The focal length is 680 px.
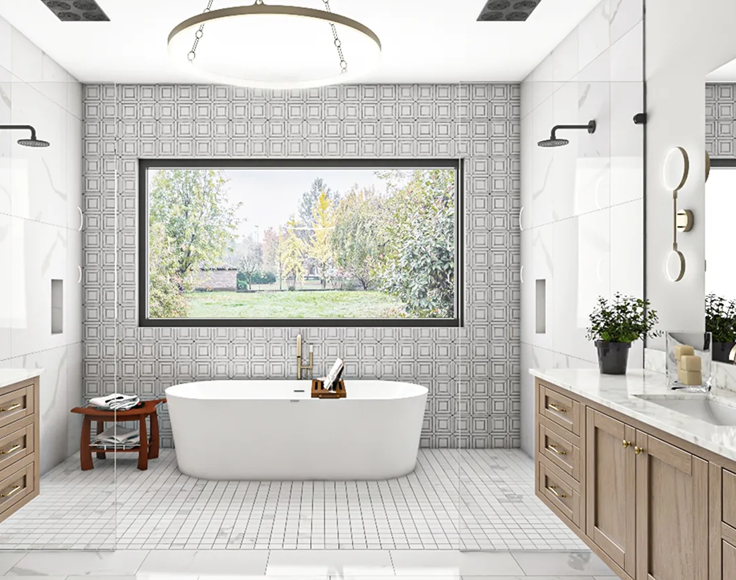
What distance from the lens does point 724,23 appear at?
110 inches

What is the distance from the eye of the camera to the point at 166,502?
3943 millimetres

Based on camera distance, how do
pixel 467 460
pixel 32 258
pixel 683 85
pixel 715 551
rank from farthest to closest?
pixel 467 460
pixel 32 258
pixel 683 85
pixel 715 551

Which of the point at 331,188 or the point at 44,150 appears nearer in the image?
the point at 44,150

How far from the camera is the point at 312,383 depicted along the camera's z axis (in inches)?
192

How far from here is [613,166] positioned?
3.74 metres

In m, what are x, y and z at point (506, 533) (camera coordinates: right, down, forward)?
(0.71, 1.26, 3.58)

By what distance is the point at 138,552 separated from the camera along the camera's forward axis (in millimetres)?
3211

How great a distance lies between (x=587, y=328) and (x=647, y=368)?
0.62 m

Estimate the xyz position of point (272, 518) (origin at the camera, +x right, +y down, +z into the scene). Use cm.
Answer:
(-53, 126, 373)

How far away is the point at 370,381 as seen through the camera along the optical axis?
528 cm

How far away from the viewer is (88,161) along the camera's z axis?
4.90m

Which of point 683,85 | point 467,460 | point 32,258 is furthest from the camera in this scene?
point 467,460

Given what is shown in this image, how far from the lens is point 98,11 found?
3.83 m

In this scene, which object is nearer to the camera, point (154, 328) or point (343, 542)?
point (343, 542)

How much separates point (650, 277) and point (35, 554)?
326cm

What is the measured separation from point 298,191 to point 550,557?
3231mm

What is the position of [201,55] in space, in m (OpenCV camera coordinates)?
(-1.01, -1.42, 4.03)

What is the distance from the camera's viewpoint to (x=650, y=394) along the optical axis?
2652mm

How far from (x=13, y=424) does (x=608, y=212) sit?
126 inches

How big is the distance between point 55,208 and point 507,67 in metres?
3.30

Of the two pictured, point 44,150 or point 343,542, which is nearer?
point 343,542

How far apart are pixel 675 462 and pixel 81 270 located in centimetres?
385
